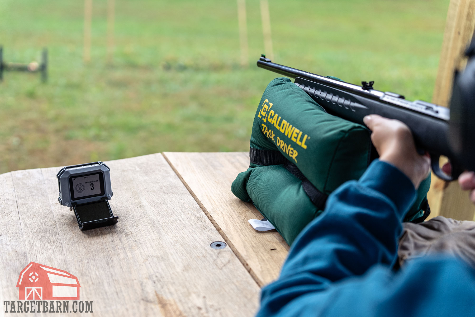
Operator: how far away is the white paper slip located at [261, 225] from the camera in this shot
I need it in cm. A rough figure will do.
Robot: 87 cm
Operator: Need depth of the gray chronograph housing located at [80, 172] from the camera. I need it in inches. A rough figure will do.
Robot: 35 in
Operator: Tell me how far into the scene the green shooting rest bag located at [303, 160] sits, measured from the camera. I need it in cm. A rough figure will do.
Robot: 80 cm
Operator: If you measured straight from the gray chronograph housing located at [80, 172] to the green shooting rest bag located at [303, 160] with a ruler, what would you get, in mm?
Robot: 336 mm
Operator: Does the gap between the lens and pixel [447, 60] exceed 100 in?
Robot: No
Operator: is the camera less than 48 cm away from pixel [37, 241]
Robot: No
